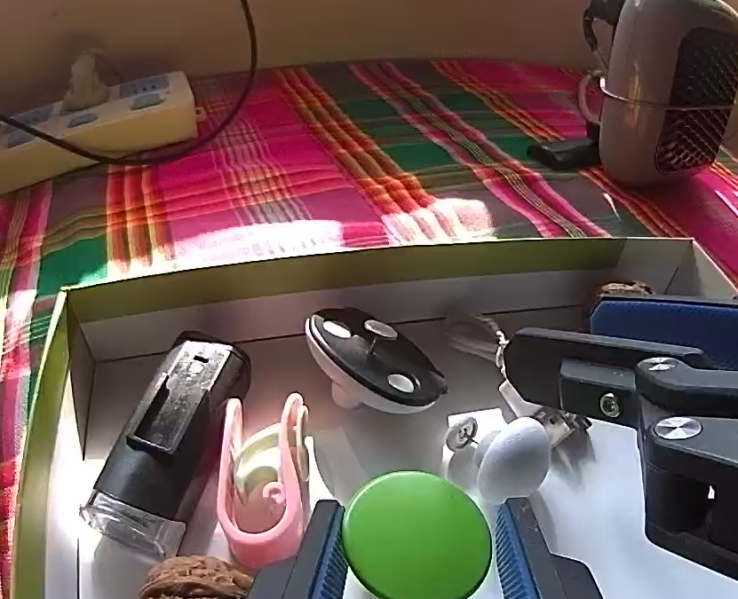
Point [659, 104] has a depth from the camera of 10.4 in.
Checking point [108, 569] against point [416, 315], the one with less depth is point [108, 569].
Point [517, 369] appears at a camera distance of 5.2 in.
The Euclidean distance from point [517, 369] to point [410, 460] measures 1.9 in.
Measured from the camera, the farther of point [351, 142] and point [636, 574] is point [351, 142].
